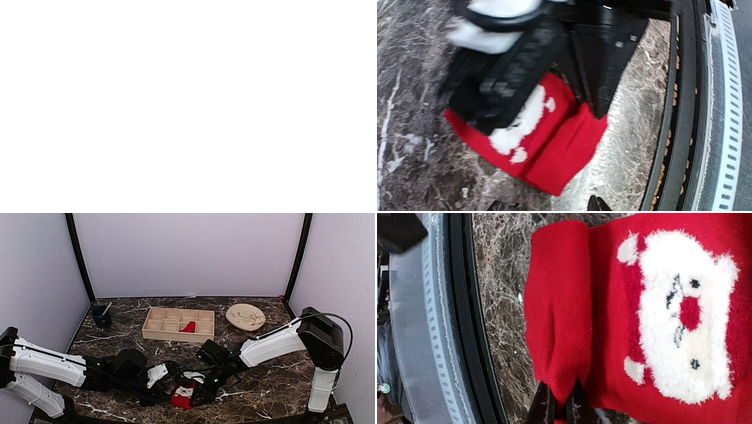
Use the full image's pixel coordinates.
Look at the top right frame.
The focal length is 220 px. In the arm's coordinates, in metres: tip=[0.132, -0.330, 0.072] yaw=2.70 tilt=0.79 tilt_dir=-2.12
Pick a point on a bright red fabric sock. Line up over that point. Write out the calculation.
Bright red fabric sock: at (561, 156)
Where the gripper would land: (537, 194)
Offset right in the image ≈ 0.015 m
Offset up in the image ≈ 0.027 m
Image right, in the arm's axes = (cos(yaw), sin(yaw)) = (cos(2.70), sin(2.70)) = (-0.904, 0.427)
Image up, in the arm's axes = (-sin(yaw), cos(yaw)) = (-0.427, -0.904)
Move = offset right × image right + offset up × image up = 0.015 × (-0.904, 0.427) + 0.027 × (-0.427, -0.904) = (-0.025, -0.018) m
Goal = tip + move = (0.132, -0.330) + (-0.025, -0.018) = (0.107, -0.348) m
Length of the move = √((-0.025)² + (-0.018)²) = 0.031 m
Lined up before moving (within 0.02 m)? 0.031 ≥ 0.02, so no
